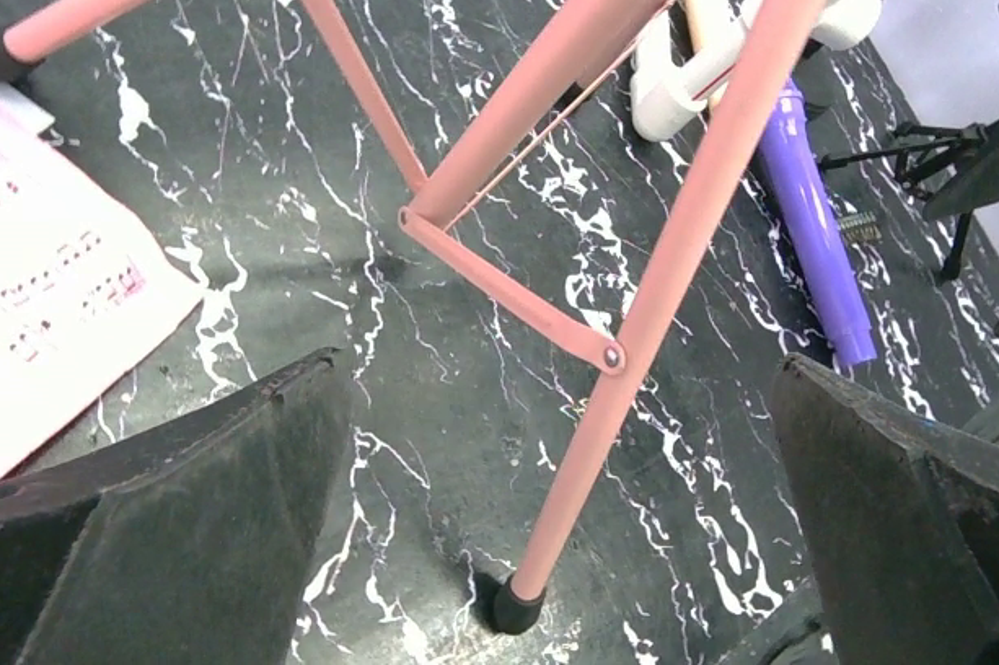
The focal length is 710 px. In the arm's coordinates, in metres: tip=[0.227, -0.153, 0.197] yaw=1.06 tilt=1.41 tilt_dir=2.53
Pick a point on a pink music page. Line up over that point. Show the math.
Pink music page: at (43, 294)
Spot straight below the gripper: (325, 508)
Offset right in the picture ≈ -0.117 m
Offset up in the picture ≈ 0.061 m
Picture right, in the arm's axes = (cos(yaw), sin(yaw)) = (cos(1.06), sin(1.06)) = (0.489, 0.872)
Picture up, in the arm's axes = (-sin(yaw), cos(yaw)) = (-0.872, 0.489)
Move = offset right × picture right + offset up × picture up = -0.117 × (0.489, 0.872) + 0.061 × (-0.872, 0.489) = (-0.110, -0.072) m
New position = tip + move = (0.227, -0.153) + (-0.110, -0.072) = (0.117, -0.225) m
Length of the move = √((-0.110)² + (-0.072)²) = 0.131 m
Lined up before moving (within 0.02 m)? 0.131 ≥ 0.02, so no
